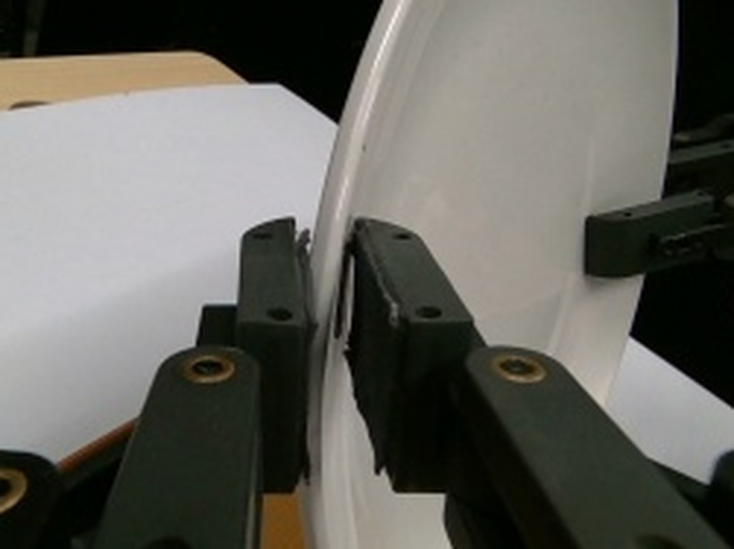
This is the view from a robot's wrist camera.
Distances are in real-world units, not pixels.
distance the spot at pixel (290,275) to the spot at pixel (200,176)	0.356 metres
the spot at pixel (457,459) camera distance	0.081 metres
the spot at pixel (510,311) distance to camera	0.208 metres
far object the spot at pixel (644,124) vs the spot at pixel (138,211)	the spot at pixel (138,211)
